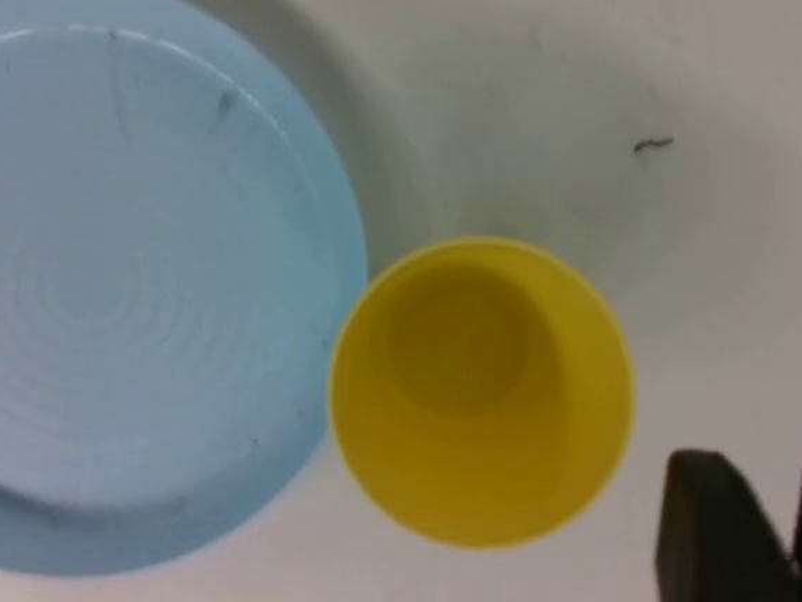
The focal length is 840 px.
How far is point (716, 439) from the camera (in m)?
0.311
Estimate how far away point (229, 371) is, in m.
0.295
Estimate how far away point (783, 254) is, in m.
0.310
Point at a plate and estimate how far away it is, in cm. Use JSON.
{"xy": [145, 268], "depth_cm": 29.0}
